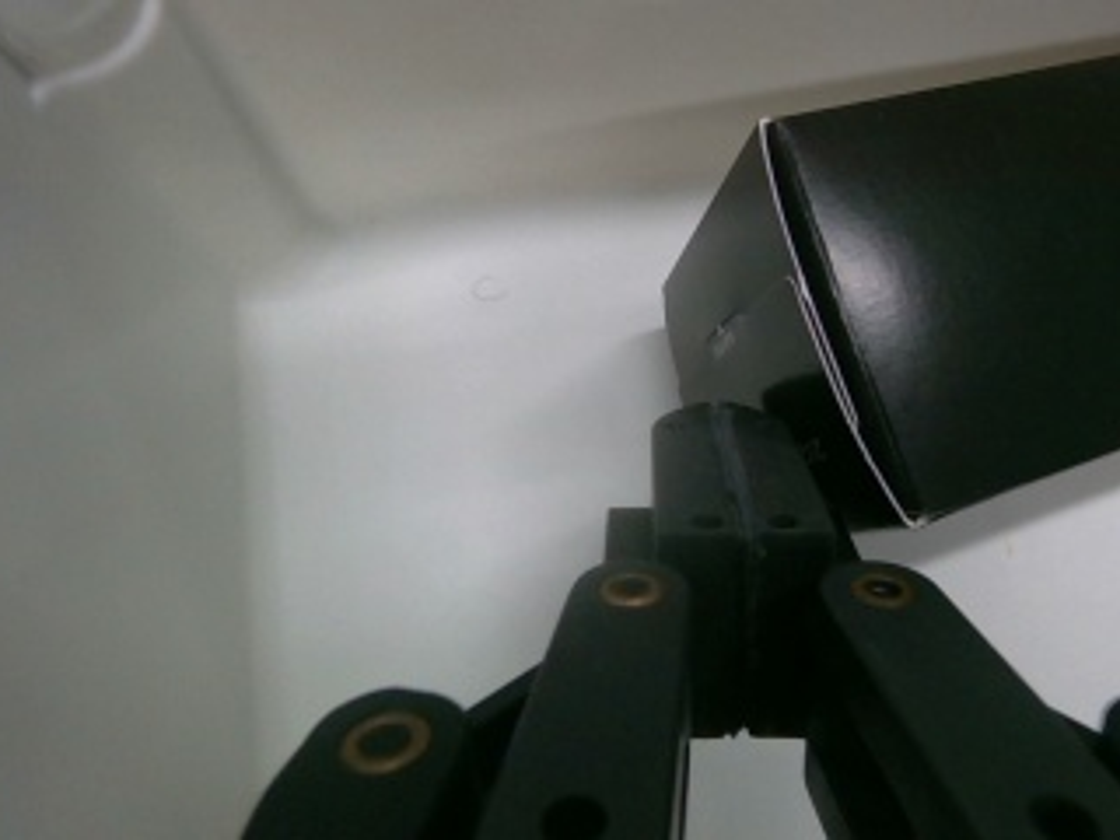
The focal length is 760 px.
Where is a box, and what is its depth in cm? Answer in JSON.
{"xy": [1013, 267], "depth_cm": 8.3}
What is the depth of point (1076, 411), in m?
0.081
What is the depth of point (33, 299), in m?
0.088
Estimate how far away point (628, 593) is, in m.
0.070
